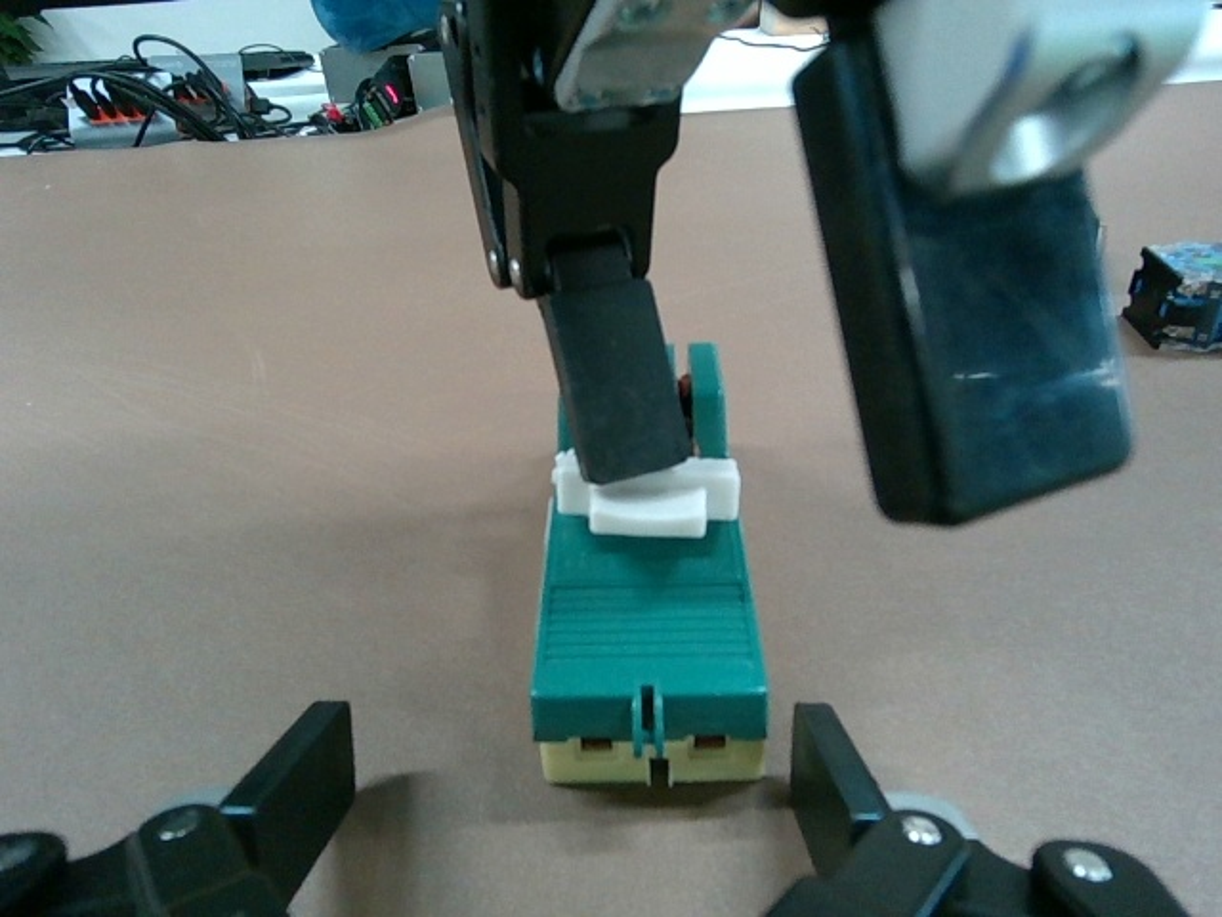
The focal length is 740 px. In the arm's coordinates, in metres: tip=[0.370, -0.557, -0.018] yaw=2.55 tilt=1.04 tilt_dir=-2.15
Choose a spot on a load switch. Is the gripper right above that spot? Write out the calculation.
Load switch: pixel (652, 619)
Where the gripper would land: (570, 746)
Offset right in the image ~ 0.019 m
Offset up in the image ~ 0.003 m
Image right, in the arm's axes = (cos(yaw), sin(yaw)) = (cos(2.55), sin(2.55)) = (-0.830, 0.558)
Image up, in the arm's axes = (-sin(yaw), cos(yaw)) = (-0.558, -0.830)
Move = offset right * image right + offset up * image up = 0.019 * (-0.830, 0.558) + 0.003 * (-0.558, -0.830) = (-0.017, 0.008) m
Target = tip + move = (0.370, -0.557) + (-0.017, 0.008) = (0.353, -0.549) m
Distance to move = sqrt((-0.017)**2 + 0.008**2) = 0.019 m
Lined up (within 0.02 m)? 0.019 < 0.02, so yes
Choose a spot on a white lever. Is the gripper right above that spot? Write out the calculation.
White lever: pixel (642, 503)
Where the gripper would land: (570, 746)
Offset right in the image ~ 0.017 m
Offset up in the image ~ 0.023 m
Image right, in the arm's axes = (cos(yaw), sin(yaw)) = (cos(2.55), sin(2.55)) = (-0.830, 0.558)
Image up, in the arm's axes = (-sin(yaw), cos(yaw)) = (-0.558, -0.830)
Move = offset right * image right + offset up * image up = 0.017 * (-0.830, 0.558) + 0.023 * (-0.558, -0.830) = (-0.027, -0.010) m
Target = tip + move = (0.370, -0.557) + (-0.027, -0.010) = (0.343, -0.567) m
Distance to move = sqrt((-0.027)**2 + (-0.010)**2) = 0.029 m
Lined up (within 0.02 m)? 0.029 >= 0.02, so no
